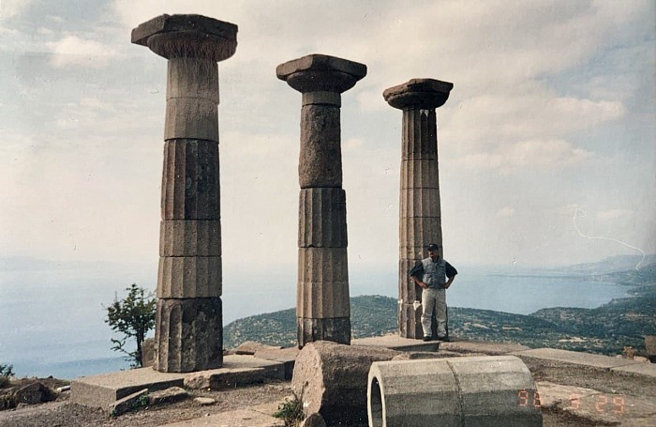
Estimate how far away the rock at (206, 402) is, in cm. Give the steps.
Opposite edges: (194, 400), (216, 402)
Real span ≈ 30.5 cm
Apparent span = sqrt((216 - 194)^2 + (402 - 400)^2) = 22 px
Focal length ≈ 660 px
Distance = focal length * real span / apparent span = 660 * 30.5 / 22 = 915.0 cm
